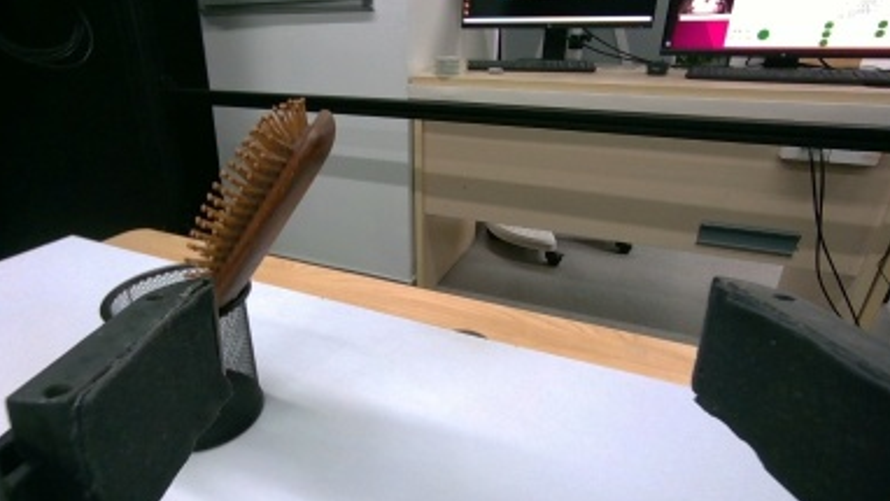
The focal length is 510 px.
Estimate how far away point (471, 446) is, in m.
0.335
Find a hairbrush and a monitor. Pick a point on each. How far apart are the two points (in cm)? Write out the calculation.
Hairbrush: at (273, 166), depth ≈ 26.0 cm
Monitor: at (557, 8), depth ≈ 155.5 cm
Difference across the image ≈ 91.1 cm
Depth difference = 155.5 - 26.0 = 129.5 cm
Total distance = √(difference across the image² + depth difference²) = √(91.1² + 129.5²) = 158.3 cm
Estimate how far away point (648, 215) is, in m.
1.339
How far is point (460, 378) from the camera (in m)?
0.398
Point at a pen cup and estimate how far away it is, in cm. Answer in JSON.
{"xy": [236, 420], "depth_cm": 34.1}
